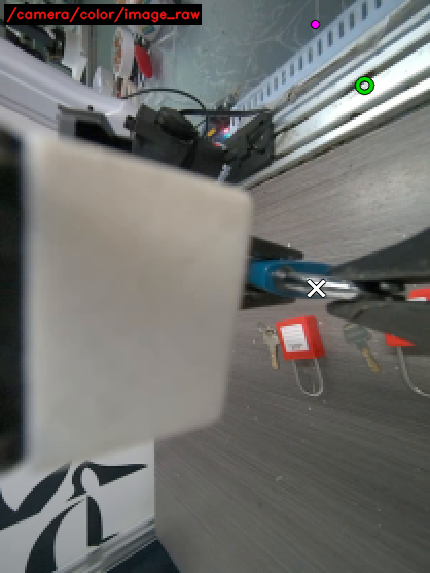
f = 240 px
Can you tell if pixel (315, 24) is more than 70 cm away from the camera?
No.
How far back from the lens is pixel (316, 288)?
Pixel (316, 288) sits about 8.8 cm away.
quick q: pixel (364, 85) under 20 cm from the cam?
No.
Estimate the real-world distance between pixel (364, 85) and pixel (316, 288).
28.0 cm or so.
